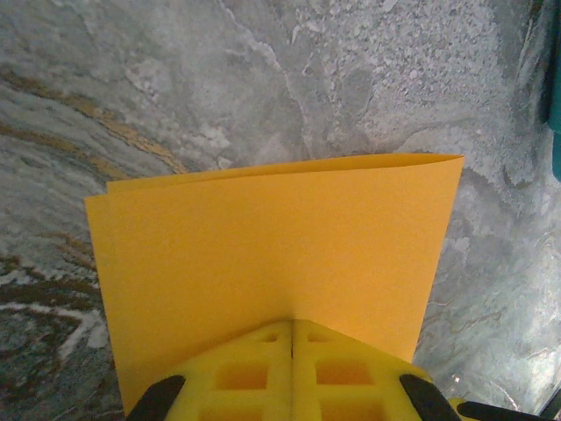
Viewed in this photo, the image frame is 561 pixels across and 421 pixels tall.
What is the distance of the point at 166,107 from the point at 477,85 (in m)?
0.11

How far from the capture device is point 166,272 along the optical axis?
0.224ft

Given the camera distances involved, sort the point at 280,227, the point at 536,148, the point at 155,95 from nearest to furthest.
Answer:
the point at 155,95 → the point at 280,227 → the point at 536,148

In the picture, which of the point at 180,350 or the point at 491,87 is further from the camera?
the point at 491,87

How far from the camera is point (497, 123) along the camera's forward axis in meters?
0.14

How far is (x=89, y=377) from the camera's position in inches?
2.54

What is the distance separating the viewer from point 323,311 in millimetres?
97

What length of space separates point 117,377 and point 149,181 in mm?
40

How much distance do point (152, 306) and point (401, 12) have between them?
0.09m

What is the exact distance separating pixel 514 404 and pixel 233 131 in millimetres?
339

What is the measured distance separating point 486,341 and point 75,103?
0.23 metres

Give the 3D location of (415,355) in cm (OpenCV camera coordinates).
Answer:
(5.6, 6.2, 14.5)

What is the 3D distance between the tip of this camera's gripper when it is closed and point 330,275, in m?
0.02

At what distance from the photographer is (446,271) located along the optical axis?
0.467 ft

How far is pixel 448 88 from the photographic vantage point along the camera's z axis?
110mm

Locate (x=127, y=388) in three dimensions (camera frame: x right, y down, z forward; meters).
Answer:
(-0.032, 0.037, 0.070)

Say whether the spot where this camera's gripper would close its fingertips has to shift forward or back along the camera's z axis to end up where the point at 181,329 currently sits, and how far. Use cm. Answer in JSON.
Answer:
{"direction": "back", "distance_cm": 1.9}

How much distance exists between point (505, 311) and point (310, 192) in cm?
18.5

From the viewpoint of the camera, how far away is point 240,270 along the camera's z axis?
78 mm

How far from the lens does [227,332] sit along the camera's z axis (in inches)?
3.18

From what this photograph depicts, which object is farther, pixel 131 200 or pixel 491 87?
pixel 491 87

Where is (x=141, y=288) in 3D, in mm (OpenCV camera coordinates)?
(-28, 15, 66)

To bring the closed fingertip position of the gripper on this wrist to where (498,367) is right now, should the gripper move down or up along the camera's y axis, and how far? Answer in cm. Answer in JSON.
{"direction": "down", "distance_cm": 6.9}

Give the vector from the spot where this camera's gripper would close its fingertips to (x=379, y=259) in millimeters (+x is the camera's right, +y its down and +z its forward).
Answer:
(27, -20, 12)

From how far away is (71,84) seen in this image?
2.02 inches

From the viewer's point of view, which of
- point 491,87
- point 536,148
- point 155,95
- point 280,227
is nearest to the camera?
point 155,95
